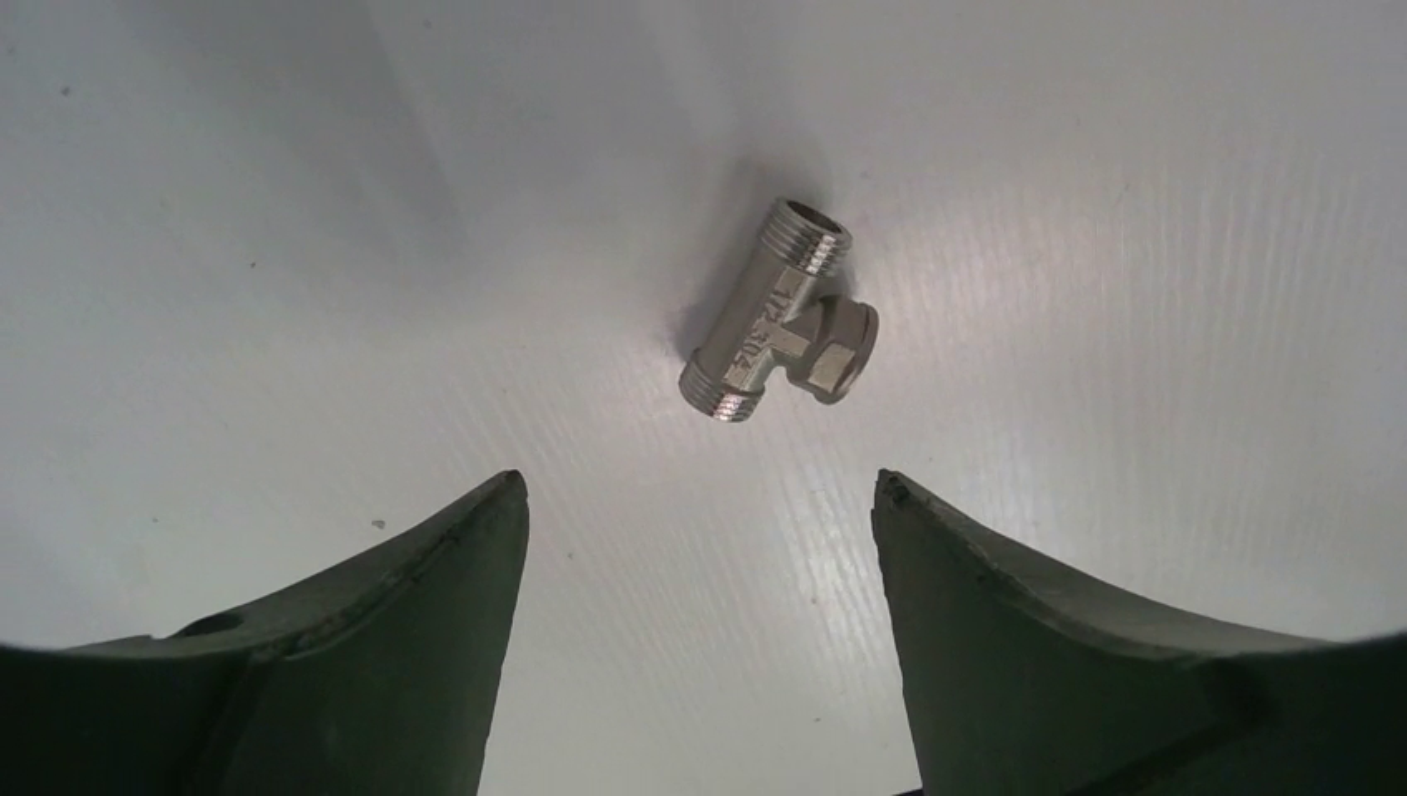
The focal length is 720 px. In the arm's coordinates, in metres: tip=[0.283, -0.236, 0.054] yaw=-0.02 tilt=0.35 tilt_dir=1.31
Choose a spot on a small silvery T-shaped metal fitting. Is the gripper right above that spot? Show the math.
Small silvery T-shaped metal fitting: at (798, 332)
Going straight down, the gripper lands at: (690, 412)
Error right in the picture ≈ 0.025 m
Error up in the picture ≈ 0.021 m
Picture right, in the arm's axes = (cos(yaw), sin(yaw)) = (cos(-0.02), sin(-0.02)) = (1.000, -0.020)
Picture up, in the arm's axes = (-sin(yaw), cos(yaw)) = (0.020, 1.000)
Move = error right × picture right + error up × picture up = 0.025 × (1.000, -0.020) + 0.021 × (0.020, 1.000) = (0.025, 0.021) m
New position = tip + move = (0.283, -0.236) + (0.025, 0.021) = (0.308, -0.215) m
Length of the move = √(0.025² + 0.021²) = 0.033 m
Lined up (within 0.02 m)? 0.033 ≥ 0.02, so no
